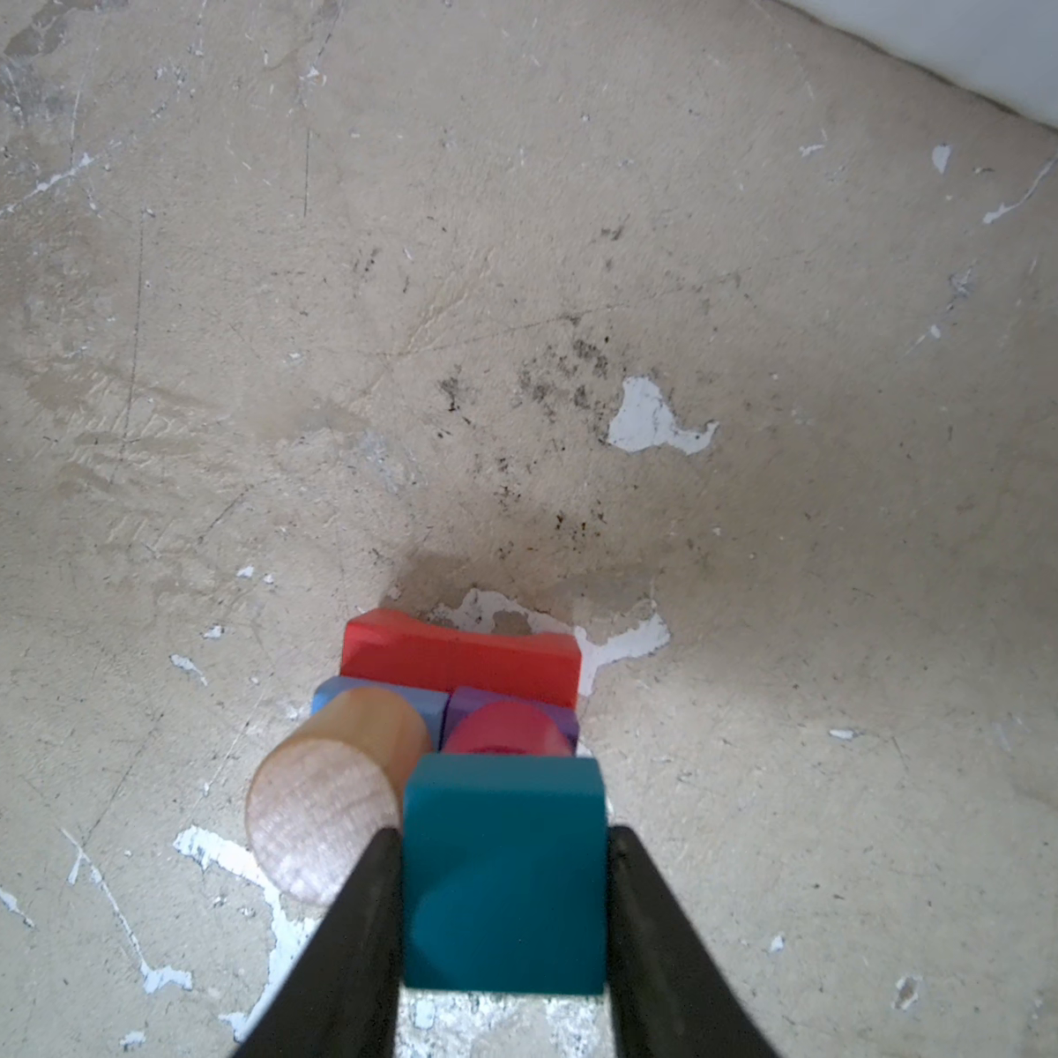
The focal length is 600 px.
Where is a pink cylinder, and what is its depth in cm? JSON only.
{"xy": [507, 728], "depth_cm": 12.0}
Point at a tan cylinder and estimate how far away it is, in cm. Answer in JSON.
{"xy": [328, 805], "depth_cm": 10.4}
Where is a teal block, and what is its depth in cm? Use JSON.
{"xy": [502, 871], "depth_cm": 8.6}
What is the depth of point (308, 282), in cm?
18.3
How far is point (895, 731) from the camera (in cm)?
17.1
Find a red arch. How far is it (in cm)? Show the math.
Location: (456, 655)
Endpoints: (344, 640), (580, 674)
Apparent size = sqrt((580 - 344)**2 + (674 - 640)**2) = 238 px
Real size ~ 5.9 cm
Distance from the camera = focal length * real size / apparent size = 600 * 5.9 / 238 = 14.9 cm
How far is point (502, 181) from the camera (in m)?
0.18
